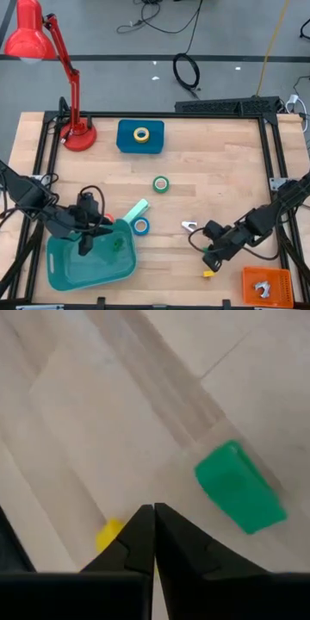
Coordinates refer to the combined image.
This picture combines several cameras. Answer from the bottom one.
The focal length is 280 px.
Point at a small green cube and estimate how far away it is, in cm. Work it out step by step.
Pixel: (240, 485)
Edge pixels: (211, 452), (265, 527)
Span in the image = √((265 - 211)² + (527 - 452)²) = 92 px
Physical span ≈ 3.8 cm
Depth = focal length × physical span / span in the image = 280 × 3.8 / 92 = 11.6 cm
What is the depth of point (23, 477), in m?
0.214
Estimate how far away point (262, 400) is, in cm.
11.8
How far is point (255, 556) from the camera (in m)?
0.131
